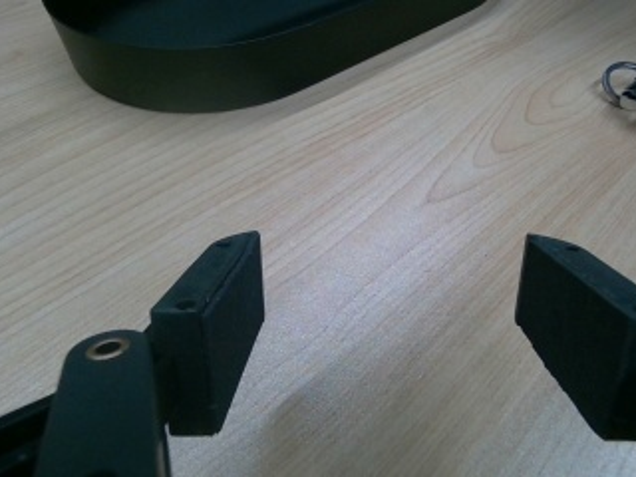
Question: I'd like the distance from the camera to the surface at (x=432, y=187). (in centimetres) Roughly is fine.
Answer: 17cm

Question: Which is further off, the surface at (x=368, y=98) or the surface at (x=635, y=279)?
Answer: The surface at (x=368, y=98)

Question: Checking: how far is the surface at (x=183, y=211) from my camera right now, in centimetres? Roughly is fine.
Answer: 17cm

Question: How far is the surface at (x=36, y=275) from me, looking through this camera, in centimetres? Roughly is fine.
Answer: 15cm

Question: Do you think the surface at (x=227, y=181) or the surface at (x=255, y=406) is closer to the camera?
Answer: The surface at (x=255, y=406)

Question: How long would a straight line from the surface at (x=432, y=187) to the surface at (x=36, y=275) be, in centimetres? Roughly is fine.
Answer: 14cm

